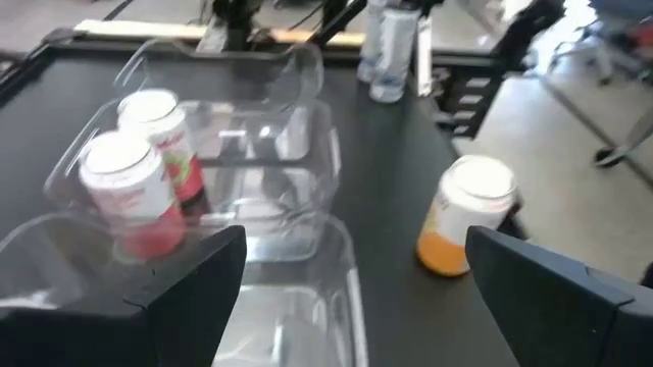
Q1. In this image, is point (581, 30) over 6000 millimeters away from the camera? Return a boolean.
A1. False

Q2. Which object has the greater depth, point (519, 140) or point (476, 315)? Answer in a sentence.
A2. Of point (519, 140) and point (476, 315), the more remote from the camera is point (519, 140).

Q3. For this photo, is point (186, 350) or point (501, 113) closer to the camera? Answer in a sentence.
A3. Weighing point (186, 350) against point (501, 113) for camera distance, the nearer is point (186, 350).

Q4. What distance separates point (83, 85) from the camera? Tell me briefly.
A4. The depth of point (83, 85) is 569 millimeters.

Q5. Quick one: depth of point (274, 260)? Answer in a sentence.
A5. Relative to the camera, point (274, 260) sits at a depth of 354 millimeters.

